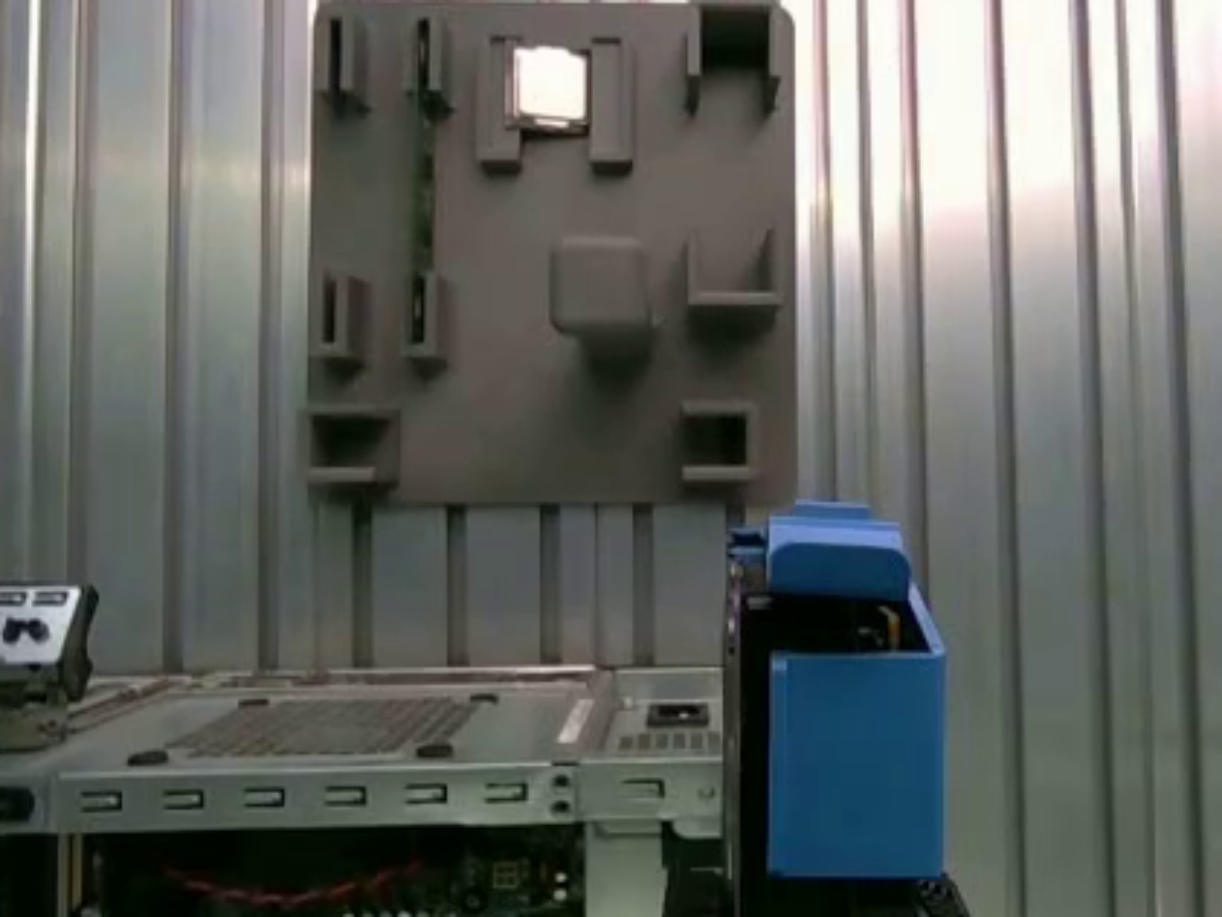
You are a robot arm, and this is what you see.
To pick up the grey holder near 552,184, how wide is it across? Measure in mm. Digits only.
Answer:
203
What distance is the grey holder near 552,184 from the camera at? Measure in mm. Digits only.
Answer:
490
